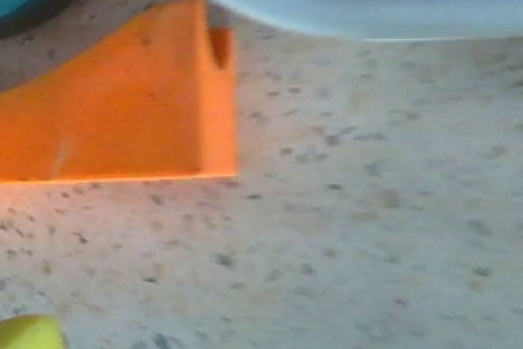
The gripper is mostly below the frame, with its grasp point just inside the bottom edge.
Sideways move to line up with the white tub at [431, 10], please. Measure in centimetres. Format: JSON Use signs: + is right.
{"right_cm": 1.8}

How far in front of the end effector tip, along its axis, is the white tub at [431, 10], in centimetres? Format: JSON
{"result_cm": 2.5}

